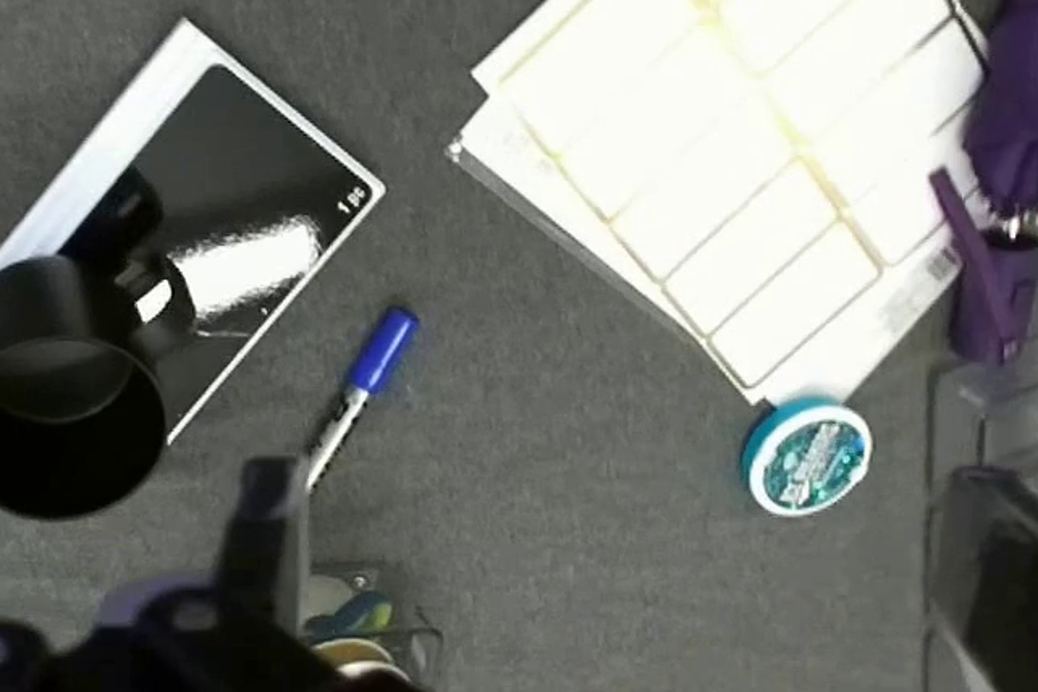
If the black cup located at (34, 309) tows the flat black-and-white packet located at (235, 157) behind it, which way is the pair heading in the image, right or left?
Left.
Which side edge, left or right, could the flat black-and-white packet located at (235, 157) reach only after the longer sideways trip?
Right.
If you pull the teal tin located at (805, 459) toward the centre of the photo, on which side of it are you, left or right?
Left.
Suppose the picture is drawn on a screen starting at its bottom row. Which shows up first, the black cup located at (34, 309) or the flat black-and-white packet located at (235, 157)?
The black cup.
